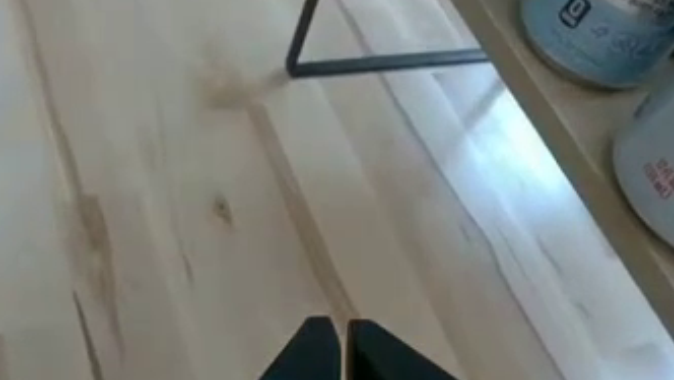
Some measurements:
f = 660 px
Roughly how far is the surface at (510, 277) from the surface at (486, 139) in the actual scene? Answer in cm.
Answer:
10.5 centimeters
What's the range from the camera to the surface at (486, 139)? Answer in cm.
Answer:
44.9 centimeters
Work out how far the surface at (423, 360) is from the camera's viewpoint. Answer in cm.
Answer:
8.7 centimeters
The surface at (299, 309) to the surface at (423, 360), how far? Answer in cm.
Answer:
24.7 centimeters
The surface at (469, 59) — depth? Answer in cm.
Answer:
49.5 centimeters
